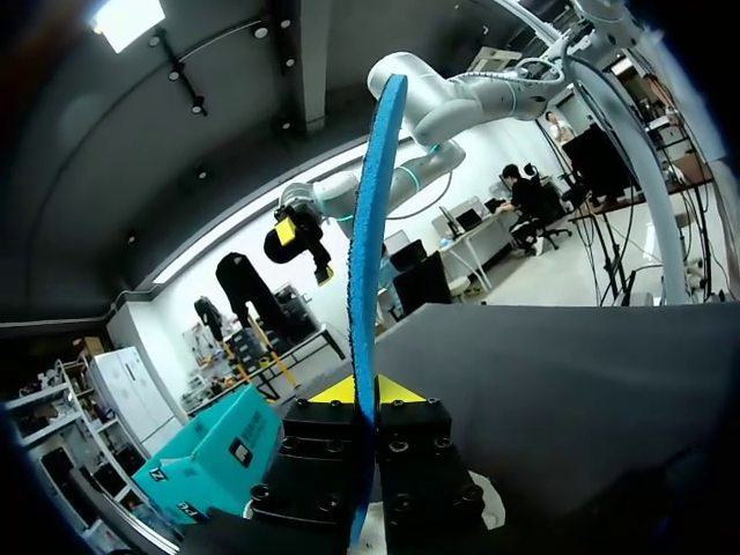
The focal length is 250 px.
The z-distance from the camera to point (357,98) is 302 cm.
The camera depth at point (175,254) is 249 cm.
Of the two, the insole seen at (372,231) and point (287,236), the one nearest the camera is the insole seen at (372,231).
Of point (439,172) and point (479,415), nearest the camera position is point (479,415).
Point (184,258) sits 260 cm from the camera.
In the real scene, the insole seen at (372,231) and point (369,374) are separated by 5 cm, point to point.
Point (369,374) is at a depth of 9 cm.
The straight-line distance between point (175,254) and point (479,415) is 354 cm.
